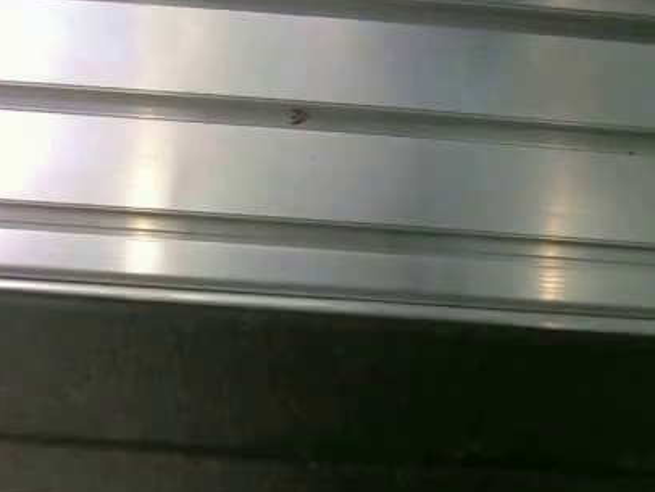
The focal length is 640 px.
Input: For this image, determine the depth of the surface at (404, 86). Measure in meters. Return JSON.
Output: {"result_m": 0.223}
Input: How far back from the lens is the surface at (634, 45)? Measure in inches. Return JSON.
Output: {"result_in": 8.9}
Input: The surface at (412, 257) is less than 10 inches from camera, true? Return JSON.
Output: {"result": true}
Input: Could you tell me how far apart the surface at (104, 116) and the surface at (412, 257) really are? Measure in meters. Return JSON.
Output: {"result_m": 0.114}
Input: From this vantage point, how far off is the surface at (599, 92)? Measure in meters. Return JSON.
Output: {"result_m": 0.224}
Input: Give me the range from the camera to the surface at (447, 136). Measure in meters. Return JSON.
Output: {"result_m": 0.222}
